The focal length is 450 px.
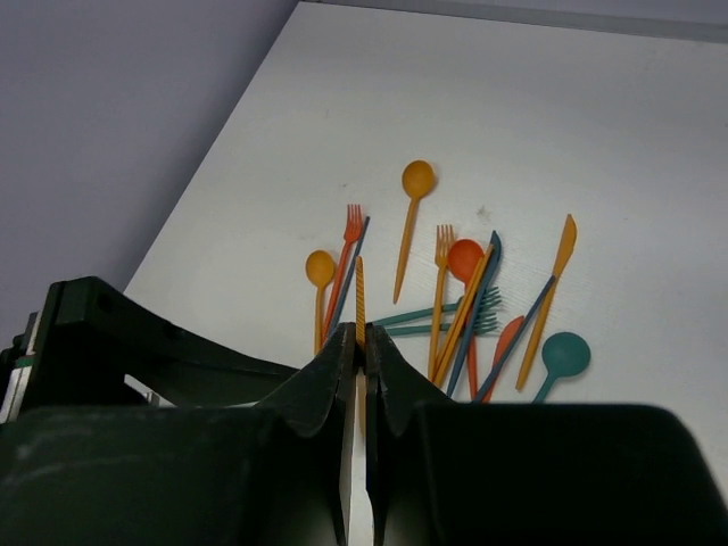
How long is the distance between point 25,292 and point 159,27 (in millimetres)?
433

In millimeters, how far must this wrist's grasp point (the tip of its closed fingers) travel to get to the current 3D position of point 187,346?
94

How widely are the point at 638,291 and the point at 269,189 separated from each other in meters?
0.48

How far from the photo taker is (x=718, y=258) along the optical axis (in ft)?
1.30

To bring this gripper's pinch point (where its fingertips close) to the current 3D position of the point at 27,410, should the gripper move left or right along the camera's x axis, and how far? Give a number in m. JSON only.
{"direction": "left", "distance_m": 0.111}

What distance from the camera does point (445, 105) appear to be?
0.57m

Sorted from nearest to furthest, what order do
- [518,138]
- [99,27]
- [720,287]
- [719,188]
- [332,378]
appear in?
1. [332,378]
2. [720,287]
3. [719,188]
4. [518,138]
5. [99,27]

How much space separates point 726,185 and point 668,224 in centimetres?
6.0

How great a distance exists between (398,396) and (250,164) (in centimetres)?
66.3

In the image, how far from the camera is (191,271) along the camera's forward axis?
67.4 cm

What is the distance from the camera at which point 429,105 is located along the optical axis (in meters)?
0.59

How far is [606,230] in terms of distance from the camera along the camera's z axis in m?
0.44

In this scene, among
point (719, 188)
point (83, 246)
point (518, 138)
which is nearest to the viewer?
point (719, 188)

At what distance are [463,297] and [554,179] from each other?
16.3 cm

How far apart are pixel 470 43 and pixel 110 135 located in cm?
52.6

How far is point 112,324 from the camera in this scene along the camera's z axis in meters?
0.17

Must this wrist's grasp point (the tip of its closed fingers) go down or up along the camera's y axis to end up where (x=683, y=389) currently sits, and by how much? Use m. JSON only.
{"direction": "down", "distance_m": 0.080}

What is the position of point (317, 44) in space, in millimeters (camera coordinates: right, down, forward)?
(-68, -364, 718)

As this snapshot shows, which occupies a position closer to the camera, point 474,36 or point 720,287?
point 720,287

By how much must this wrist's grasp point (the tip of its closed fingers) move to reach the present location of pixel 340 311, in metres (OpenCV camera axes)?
(-0.024, 0.027, 0.394)

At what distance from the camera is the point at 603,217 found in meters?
0.45

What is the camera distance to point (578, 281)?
440 millimetres

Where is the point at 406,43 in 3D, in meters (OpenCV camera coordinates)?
(0.067, -0.325, 0.638)

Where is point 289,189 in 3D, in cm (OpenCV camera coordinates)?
(-10.1, -11.7, 64.3)

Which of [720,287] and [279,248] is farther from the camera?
[279,248]

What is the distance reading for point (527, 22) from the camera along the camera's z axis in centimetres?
56.5
